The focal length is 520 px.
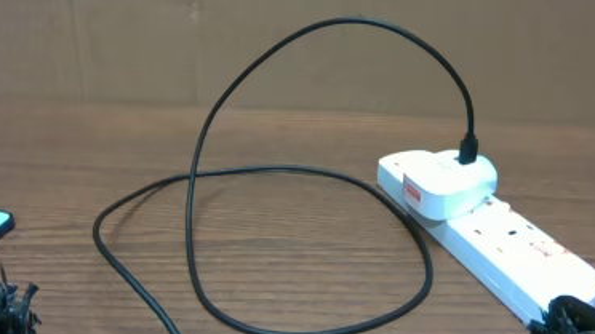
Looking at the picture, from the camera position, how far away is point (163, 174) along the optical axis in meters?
0.495

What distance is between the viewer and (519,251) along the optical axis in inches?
14.33

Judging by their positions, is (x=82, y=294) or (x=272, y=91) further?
(x=272, y=91)

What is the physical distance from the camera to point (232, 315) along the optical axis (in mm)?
344

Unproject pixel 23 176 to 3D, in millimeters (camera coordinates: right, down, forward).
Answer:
(-259, 9, 488)

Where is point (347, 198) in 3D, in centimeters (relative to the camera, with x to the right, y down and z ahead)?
(4.5, 2.8, 46.5)

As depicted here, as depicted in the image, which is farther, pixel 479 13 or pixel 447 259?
pixel 479 13

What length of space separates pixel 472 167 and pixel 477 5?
0.246 meters

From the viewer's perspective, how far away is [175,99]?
645mm

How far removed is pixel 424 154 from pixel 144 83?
363mm

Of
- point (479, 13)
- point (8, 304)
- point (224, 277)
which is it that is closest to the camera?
point (8, 304)

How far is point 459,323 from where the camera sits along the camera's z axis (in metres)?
0.340

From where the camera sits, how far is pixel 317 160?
0.523 meters

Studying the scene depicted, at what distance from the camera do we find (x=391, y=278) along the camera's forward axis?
0.375 metres

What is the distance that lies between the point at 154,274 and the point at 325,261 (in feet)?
0.407

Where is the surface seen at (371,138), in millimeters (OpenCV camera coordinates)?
(81, -32, 568)

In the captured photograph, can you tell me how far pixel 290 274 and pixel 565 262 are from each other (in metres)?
0.187

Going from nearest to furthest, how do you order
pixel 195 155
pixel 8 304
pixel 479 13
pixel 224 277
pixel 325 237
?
pixel 8 304
pixel 224 277
pixel 325 237
pixel 195 155
pixel 479 13

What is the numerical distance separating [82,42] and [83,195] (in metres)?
0.249

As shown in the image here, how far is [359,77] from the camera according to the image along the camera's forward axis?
61.0 cm

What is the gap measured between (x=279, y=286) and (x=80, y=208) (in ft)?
0.641

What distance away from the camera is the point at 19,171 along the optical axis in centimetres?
49.7

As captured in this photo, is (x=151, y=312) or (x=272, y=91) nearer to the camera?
(x=151, y=312)
